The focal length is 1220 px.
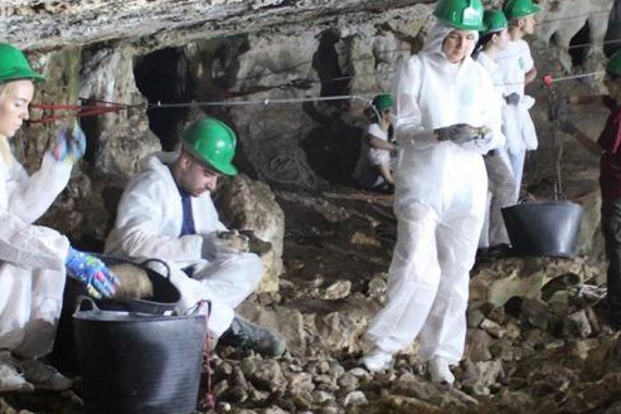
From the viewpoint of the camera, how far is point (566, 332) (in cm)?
658

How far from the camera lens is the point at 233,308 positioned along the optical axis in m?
5.53

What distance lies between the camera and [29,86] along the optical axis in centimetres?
465

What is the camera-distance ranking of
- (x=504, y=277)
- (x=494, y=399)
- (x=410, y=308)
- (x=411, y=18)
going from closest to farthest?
1. (x=494, y=399)
2. (x=410, y=308)
3. (x=504, y=277)
4. (x=411, y=18)

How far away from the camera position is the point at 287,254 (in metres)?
7.90

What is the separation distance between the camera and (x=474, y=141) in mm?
5333

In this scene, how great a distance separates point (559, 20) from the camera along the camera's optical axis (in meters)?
9.71

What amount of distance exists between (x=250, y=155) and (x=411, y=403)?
6243mm

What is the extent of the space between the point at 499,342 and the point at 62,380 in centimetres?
268

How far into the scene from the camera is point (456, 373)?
5.37 m

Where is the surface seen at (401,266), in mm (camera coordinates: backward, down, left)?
(-5197, 253, -388)

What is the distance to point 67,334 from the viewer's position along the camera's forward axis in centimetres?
482

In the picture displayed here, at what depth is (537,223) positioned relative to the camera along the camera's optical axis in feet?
23.0

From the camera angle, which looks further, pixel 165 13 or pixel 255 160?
pixel 255 160

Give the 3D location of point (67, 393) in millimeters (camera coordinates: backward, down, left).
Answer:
(-4585, 701, 913)

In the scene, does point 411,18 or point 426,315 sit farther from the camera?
point 411,18

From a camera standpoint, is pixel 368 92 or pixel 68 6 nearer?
pixel 68 6

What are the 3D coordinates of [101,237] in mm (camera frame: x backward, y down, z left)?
(-7467, 186, 1273)

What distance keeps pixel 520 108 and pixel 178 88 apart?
11.1 ft

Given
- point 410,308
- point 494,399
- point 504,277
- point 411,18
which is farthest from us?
point 411,18

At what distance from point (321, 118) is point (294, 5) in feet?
11.8

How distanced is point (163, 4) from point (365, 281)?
8.14ft

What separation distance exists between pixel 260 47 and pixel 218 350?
474cm
